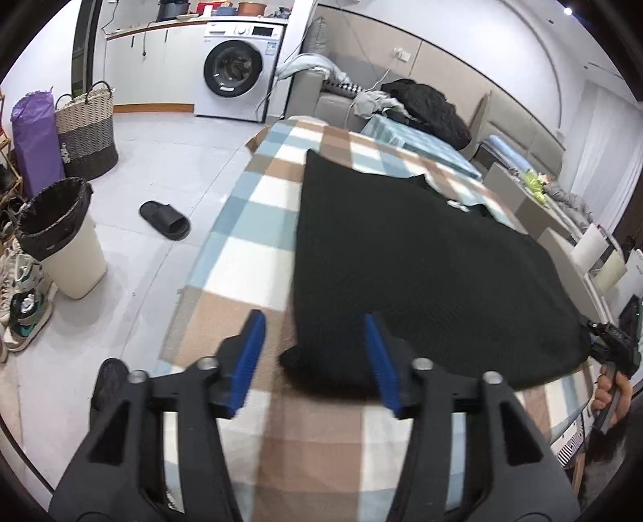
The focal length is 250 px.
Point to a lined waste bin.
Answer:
(60, 241)

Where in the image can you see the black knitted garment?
(410, 261)

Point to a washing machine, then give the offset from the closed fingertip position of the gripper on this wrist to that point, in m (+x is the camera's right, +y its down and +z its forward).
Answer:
(237,68), offset (-0.691, -1.718, 1.563)

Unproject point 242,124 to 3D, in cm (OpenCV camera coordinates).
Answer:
(-65.8, -119.5, 197.2)

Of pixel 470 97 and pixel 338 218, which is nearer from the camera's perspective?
pixel 338 218

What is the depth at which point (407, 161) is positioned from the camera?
0.620 meters

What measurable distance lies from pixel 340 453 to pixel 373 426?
3.3cm

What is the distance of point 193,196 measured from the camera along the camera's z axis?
111.8 centimetres

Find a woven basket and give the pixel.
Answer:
(87, 137)

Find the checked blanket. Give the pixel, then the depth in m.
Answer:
(249, 225), 0.275 m

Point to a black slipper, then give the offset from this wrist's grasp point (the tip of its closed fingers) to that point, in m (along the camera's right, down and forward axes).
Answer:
(165, 220), offset (-0.609, -0.178, 0.748)

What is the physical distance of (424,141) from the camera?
1.435 meters

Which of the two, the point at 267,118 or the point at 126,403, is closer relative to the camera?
the point at 126,403

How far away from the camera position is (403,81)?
2008 mm

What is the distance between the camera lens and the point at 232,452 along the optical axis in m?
0.116

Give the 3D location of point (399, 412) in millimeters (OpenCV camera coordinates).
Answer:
(27, 50, 64)

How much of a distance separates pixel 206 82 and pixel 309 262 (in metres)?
2.360

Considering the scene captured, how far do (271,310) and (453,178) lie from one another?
2.338 ft

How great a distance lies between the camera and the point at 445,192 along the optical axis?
54.0 cm

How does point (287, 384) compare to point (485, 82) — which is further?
point (485, 82)

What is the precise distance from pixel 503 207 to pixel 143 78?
3.197 meters

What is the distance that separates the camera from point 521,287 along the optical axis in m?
0.310

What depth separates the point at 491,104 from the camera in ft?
7.213
